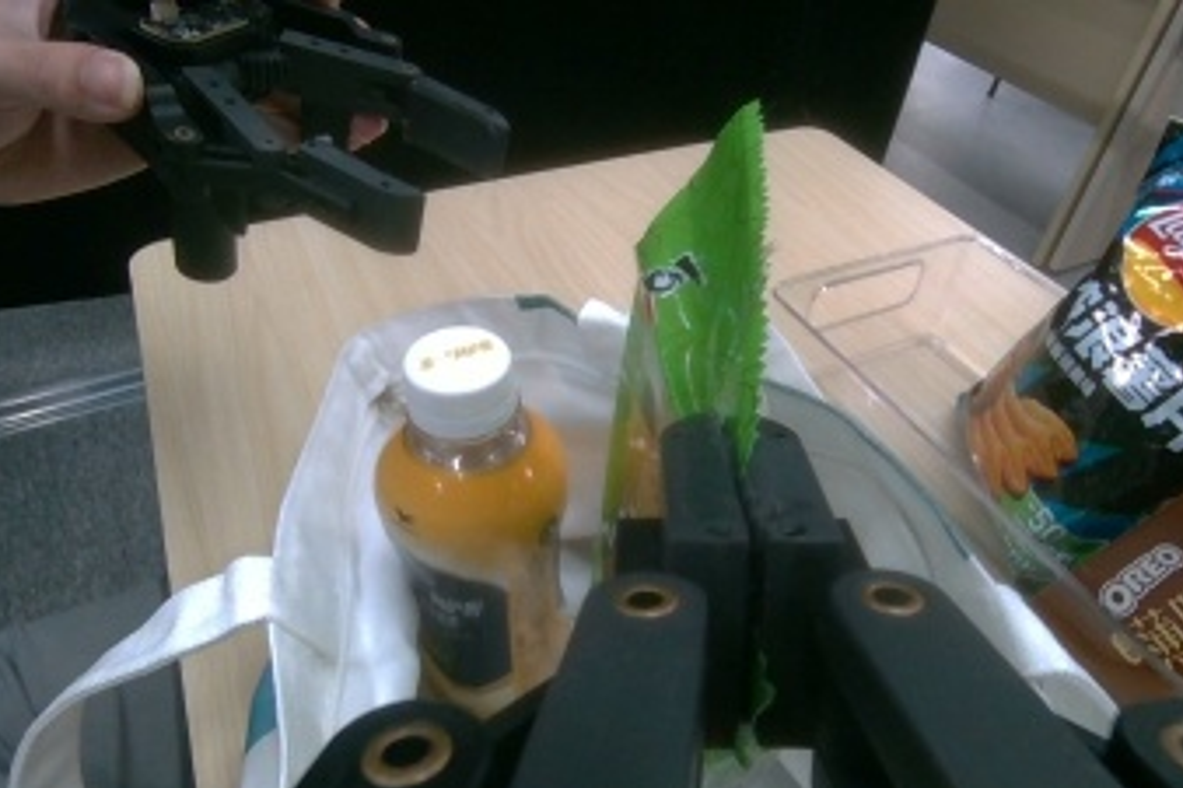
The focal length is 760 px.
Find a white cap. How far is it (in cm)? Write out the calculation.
Position in the image: (456, 358)
Edge pixels: (404, 383), (516, 383)
Size in the image = 516 - 404 = 112 px
True size ≈ 2.9 cm
Distance = focal length * true size / size in the image = 760 * 2.9 / 112 = 19.7 cm
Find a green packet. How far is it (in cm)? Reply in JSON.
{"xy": [694, 337], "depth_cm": 12.6}
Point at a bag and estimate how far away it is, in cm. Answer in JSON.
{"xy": [323, 590], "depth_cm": 23.9}
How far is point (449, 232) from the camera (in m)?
0.551
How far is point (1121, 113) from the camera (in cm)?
146.3
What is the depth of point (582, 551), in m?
0.338
